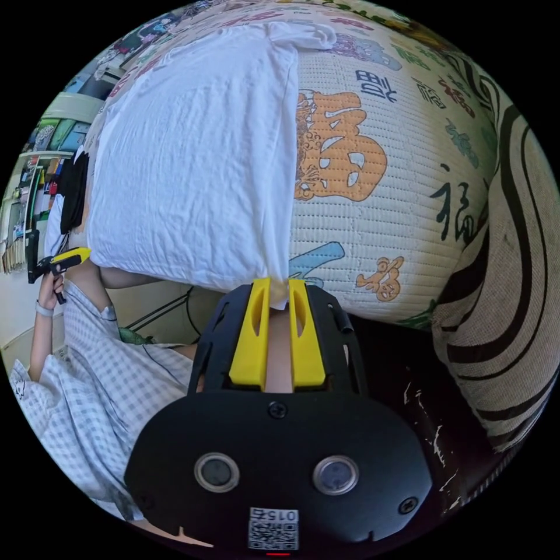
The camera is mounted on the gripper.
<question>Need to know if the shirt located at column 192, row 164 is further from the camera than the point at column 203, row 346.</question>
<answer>Yep.</answer>
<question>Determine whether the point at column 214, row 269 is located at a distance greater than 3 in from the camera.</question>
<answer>Yep.</answer>
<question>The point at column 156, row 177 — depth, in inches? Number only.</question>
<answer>6.3</answer>
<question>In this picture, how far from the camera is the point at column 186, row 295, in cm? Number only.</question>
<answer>76.7</answer>
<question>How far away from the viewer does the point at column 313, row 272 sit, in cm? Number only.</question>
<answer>16.0</answer>
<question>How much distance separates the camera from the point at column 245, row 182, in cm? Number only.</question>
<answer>14.6</answer>
